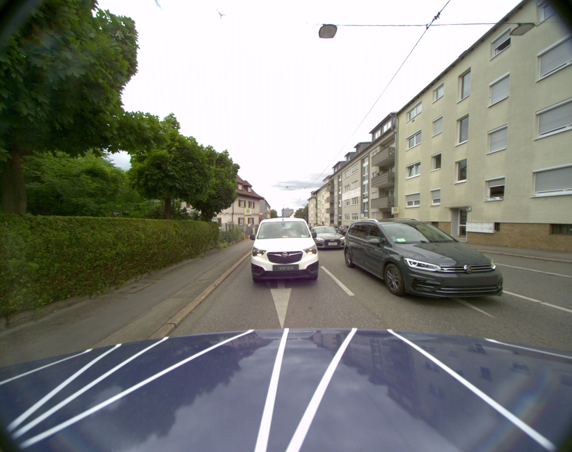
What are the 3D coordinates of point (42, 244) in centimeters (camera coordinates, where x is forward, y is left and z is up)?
(310, 378, -25)

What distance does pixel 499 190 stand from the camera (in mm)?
12810

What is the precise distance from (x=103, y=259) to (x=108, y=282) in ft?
1.89

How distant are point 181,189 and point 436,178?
19.0m

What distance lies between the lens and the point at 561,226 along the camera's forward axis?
30.5 ft

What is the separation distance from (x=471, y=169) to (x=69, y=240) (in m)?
19.6

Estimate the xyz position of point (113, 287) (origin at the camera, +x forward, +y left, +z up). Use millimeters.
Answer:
(4500, 3899, -1312)

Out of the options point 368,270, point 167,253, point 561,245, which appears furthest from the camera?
point 561,245

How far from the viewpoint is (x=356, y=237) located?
659 cm

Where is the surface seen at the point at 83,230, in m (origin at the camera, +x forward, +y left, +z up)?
(3.86, 3.91, -0.04)

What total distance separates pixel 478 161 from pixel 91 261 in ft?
63.6

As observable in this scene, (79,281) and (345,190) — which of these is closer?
(79,281)

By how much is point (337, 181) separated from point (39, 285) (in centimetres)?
4686

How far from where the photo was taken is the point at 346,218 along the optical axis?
39.5m

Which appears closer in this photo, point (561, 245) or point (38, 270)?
point (38, 270)

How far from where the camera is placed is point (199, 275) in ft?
21.3

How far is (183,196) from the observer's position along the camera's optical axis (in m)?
7.05

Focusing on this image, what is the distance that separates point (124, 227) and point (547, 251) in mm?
17436

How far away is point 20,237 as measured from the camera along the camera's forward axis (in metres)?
2.93

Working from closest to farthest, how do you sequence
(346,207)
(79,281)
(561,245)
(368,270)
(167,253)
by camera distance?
1. (79,281)
2. (368,270)
3. (167,253)
4. (561,245)
5. (346,207)

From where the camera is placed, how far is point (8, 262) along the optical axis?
2.69 metres

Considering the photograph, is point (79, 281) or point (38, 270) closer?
point (38, 270)

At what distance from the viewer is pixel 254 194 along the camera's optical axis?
3641cm
